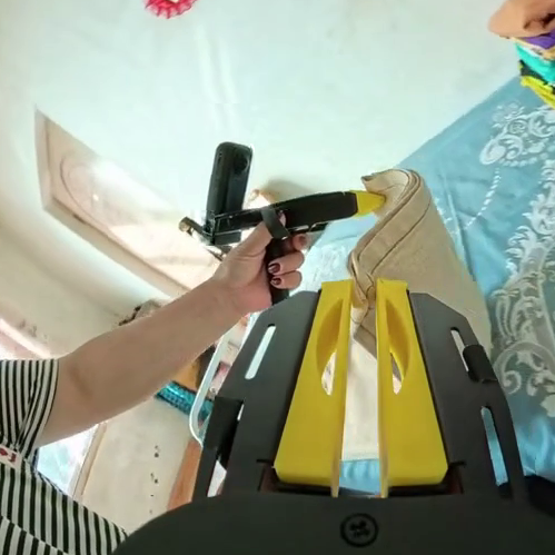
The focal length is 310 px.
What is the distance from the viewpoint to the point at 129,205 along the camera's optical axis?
1.893 meters

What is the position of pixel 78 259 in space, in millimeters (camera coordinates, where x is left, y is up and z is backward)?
(1796, 169, -2567)

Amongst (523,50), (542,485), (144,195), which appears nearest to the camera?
(542,485)

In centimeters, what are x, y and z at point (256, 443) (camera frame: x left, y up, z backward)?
(0.6, -3.7, -6.6)

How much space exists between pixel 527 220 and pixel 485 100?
0.616 m

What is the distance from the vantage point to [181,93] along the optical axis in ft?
3.581

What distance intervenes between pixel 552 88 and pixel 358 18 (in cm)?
59.2

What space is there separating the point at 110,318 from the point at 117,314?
8.4 centimetres

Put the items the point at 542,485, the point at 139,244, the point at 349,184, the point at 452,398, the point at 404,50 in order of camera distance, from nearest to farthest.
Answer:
the point at 452,398
the point at 542,485
the point at 404,50
the point at 349,184
the point at 139,244

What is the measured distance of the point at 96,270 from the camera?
2598 millimetres

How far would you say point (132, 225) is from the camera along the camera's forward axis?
205.1 cm

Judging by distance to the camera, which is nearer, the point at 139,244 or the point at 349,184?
the point at 349,184

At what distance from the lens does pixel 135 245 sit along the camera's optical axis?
88.08 inches

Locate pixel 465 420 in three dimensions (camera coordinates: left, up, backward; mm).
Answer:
(-42, -34, -59)

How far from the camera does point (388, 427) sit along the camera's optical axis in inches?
2.49

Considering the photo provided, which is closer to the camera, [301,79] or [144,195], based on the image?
[301,79]

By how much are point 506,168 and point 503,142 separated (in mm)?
110

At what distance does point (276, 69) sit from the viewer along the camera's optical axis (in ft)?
3.025

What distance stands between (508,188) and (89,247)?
269.4cm

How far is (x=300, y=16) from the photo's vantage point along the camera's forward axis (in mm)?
766

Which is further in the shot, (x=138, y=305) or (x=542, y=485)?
(x=138, y=305)

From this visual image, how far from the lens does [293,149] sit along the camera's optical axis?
3.721 feet

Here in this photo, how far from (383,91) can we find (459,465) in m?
1.065
